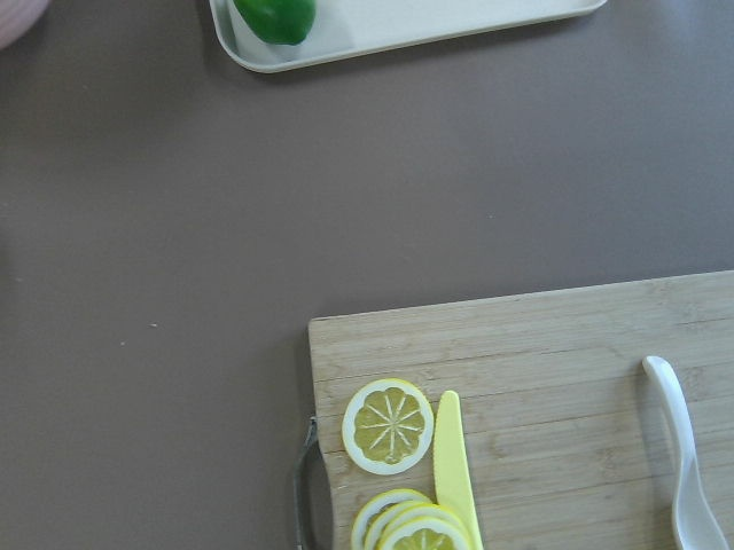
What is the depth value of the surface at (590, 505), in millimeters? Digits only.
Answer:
344
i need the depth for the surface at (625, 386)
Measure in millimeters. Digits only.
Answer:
359
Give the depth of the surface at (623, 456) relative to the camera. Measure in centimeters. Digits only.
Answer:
35.1
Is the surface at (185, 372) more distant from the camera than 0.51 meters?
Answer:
No
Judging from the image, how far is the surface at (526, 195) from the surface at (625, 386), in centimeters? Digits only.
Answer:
14.9
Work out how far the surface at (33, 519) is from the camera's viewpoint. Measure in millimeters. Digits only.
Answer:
323
